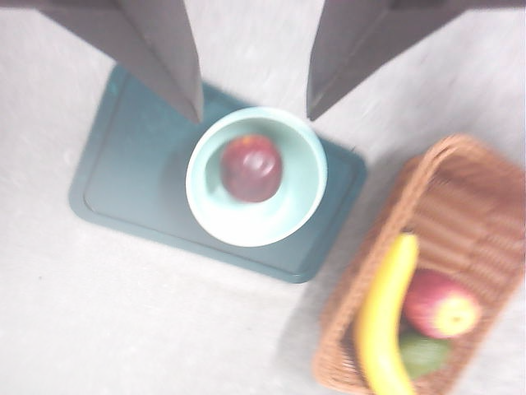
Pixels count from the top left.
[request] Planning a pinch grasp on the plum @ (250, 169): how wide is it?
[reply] Around 5.3 centimetres.
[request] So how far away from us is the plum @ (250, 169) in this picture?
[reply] Around 30.5 centimetres.
